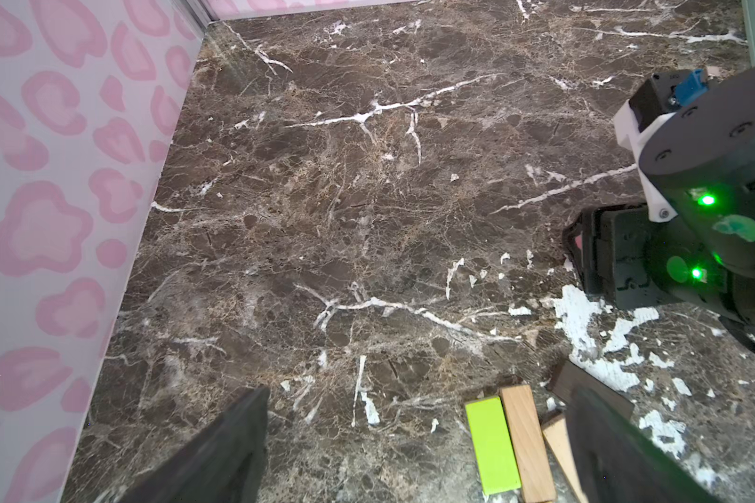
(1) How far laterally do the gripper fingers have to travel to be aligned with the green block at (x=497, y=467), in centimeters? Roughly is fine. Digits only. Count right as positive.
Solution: 6
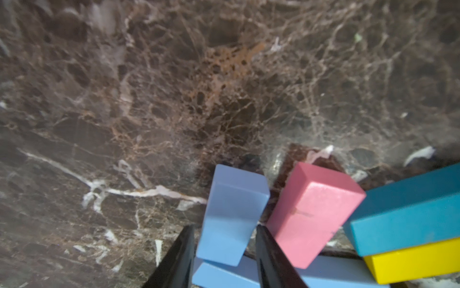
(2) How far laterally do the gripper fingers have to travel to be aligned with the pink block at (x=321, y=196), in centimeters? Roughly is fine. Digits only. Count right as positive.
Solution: 5
